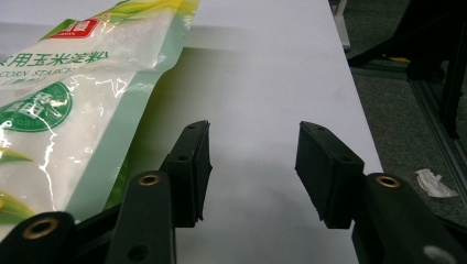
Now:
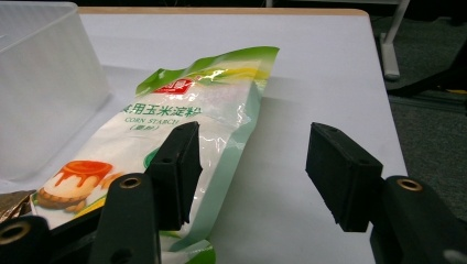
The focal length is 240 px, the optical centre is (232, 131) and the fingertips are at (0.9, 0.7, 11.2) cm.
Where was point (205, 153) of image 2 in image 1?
[97, 98]
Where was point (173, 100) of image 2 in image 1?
[72, 46]
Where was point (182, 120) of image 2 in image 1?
[79, 67]
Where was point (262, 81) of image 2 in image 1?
[189, 17]
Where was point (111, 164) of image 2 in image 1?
out of view
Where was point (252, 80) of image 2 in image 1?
[175, 12]
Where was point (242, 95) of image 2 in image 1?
[161, 28]
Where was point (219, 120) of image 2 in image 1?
[130, 62]
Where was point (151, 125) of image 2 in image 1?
[35, 78]
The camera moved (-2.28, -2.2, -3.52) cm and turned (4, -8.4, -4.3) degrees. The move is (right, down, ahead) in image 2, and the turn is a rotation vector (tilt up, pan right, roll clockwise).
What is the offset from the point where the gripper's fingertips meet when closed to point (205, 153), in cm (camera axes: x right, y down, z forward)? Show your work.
Same point in image 1: (97, 98)
Lens distortion: small
Corrected for the turn = (97, 98) rotated by (-4, 8.4, 4.3) degrees = (143, 109)
Disparity in x = 143 - 205 = -62 px
Pixels from centre = 143 - 232 = -89 px
Depth = (focal length * move right - pixels from centre * move ahead) / disparity = (240 * (-2.28) - (-89) * (-3.52)) / (-62) = (-547.2 - 313.28) / (-62) = -860.48 / (-62) = 13.9 cm
Right of the camera = (x - centre x) * depth / focal length = (205 - 232) * 13.9 / 240 = -1.6 cm
Down from the camera = (y - centre y) * depth / focal length = (153 - 131) * 13.9 / 240 = 1.3 cm
Offset = (right, down, depth) - fingertips = (-1.6, 1.3, 13.9) - (0.9, 0.7, 11.2) = (-2.5, 0.6, 2.7) cm
Is that point where the fingertips would close? no
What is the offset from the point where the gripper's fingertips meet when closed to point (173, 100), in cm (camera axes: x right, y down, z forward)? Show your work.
Same point in image 1: (72, 46)
Lens distortion: small
Corrected for the turn = (72, 46) rotated by (-4, 8.4, 4.3) degrees = (127, 61)
Disparity in x = 127 - 173 = -46 px
Pixels from centre = 127 - 232 = -105 px
Depth = (focal length * move right - pixels from centre * move ahead) / disparity = (240 * (-2.28) - (-105) * (-3.52)) / (-46) = (-547.2 - 369.6) / (-46) = -916.8 / (-46) = 19.9 cm
Right of the camera = (x - centre x) * depth / focal length = (173 - 232) * 19.9 / 240 = -4.9 cm
Down from the camera = (y - centre y) * depth / focal length = (100 - 131) * 19.9 / 240 = -2.6 cm
Offset = (right, down, depth) - fingertips = (-4.9, -2.6, 19.9) - (0.9, 0.7, 11.2) = (-5.8, -3.3, 8.7) cm
Is that point where the fingertips would close? no
